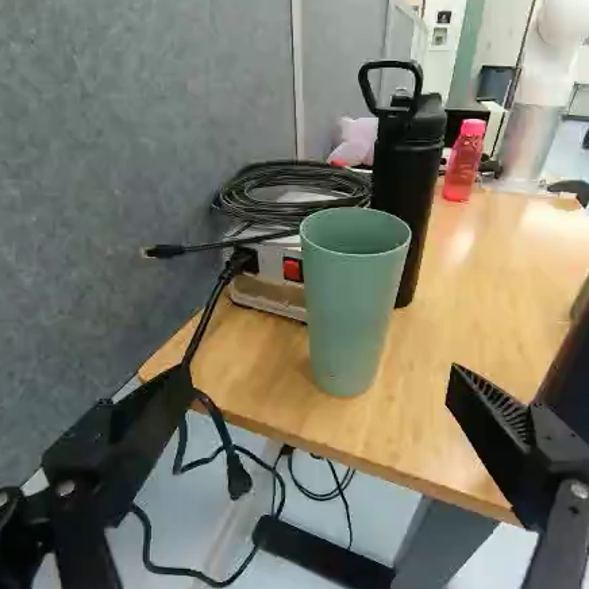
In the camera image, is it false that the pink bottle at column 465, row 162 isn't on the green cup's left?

no

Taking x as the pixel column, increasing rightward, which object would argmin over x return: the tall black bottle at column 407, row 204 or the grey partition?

the grey partition

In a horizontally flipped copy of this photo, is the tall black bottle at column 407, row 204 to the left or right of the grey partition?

left

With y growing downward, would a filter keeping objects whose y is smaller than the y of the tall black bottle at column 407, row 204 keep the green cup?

no

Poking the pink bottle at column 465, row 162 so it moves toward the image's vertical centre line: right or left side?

right

